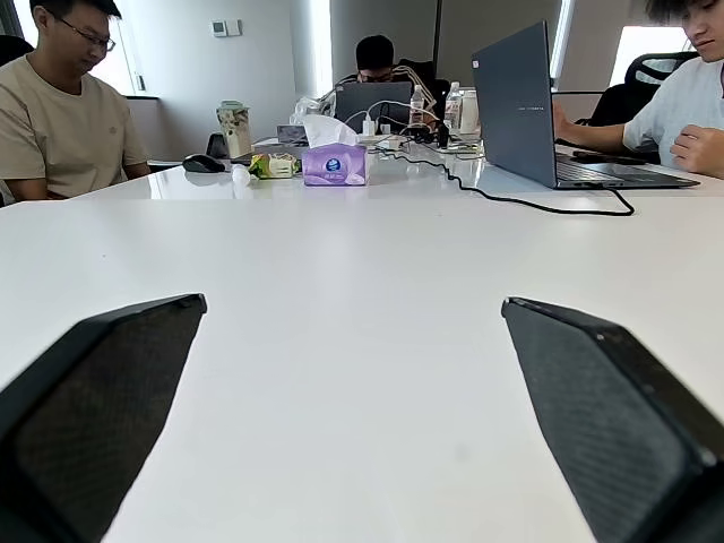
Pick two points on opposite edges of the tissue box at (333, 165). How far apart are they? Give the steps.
Actual span: about 11.9 cm
Opposite edges: (302, 165), (365, 165)
Apparent span = 365 - 302 = 63 px
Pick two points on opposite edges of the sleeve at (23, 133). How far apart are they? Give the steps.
Actual span: about 18.7 cm
Opposite edges: (23, 103), (23, 178)
Apparent span = 178 - 103 = 75 px
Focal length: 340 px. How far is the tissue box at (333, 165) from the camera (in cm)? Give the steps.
Distance from the camera = focal length * actual span / apparent span = 340 * 11.9 / 63 = 64.2 cm
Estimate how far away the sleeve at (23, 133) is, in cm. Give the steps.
Distance from the camera = focal length * actual span / apparent span = 340 * 18.7 / 75 = 84.8 cm
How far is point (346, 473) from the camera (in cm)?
14.4
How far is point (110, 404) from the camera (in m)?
0.061
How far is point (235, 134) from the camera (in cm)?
95.7
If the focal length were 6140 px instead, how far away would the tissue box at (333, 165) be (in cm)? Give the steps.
Distance from the camera = focal length * actual span / apparent span = 6140 * 11.9 / 63 = 1159.8 cm
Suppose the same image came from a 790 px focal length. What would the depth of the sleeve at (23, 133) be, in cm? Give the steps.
Distance from the camera = focal length * actual span / apparent span = 790 * 18.7 / 75 = 197.0 cm
